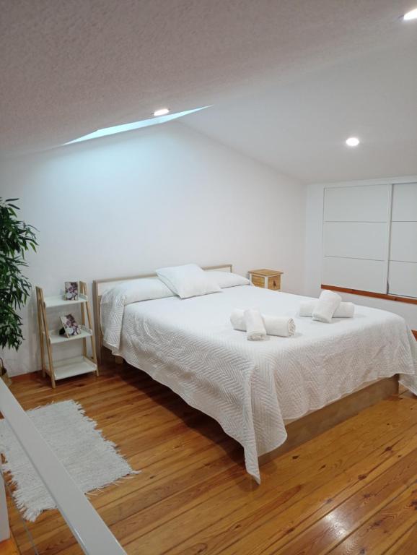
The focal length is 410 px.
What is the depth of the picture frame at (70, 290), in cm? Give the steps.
Opposite edges: (71, 281), (71, 300)
Actual size ~ 16.4 cm
Size in the image = 300 - 281 = 19 px
Distance from the camera = focal length * actual size / size in the image = 410 * 16.4 / 19 = 353.9 cm
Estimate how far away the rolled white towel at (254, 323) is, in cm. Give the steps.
Opposite edges: (253, 309), (257, 341)
Actual size ~ 20.1 cm
Size in the image = sqrt((257 - 253)**2 + (341 - 309)**2) = 32 px
Distance from the camera = focal length * actual size / size in the image = 410 * 20.1 / 32 = 257.5 cm
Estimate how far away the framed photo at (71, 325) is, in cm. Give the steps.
Opposite edges: (70, 313), (70, 337)
Actual size ~ 20.8 cm
Size in the image = 337 - 313 = 24 px
Distance from the camera = focal length * actual size / size in the image = 410 * 20.8 / 24 = 355.3 cm
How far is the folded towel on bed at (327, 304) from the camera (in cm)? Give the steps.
Opposite edges: (334, 291), (319, 321)
Actual size ~ 24.3 cm
Size in the image = sqrt((334 - 319)**2 + (321 - 291)**2) = 34 px
Distance from the camera = focal length * actual size / size in the image = 410 * 24.3 / 34 = 293.0 cm
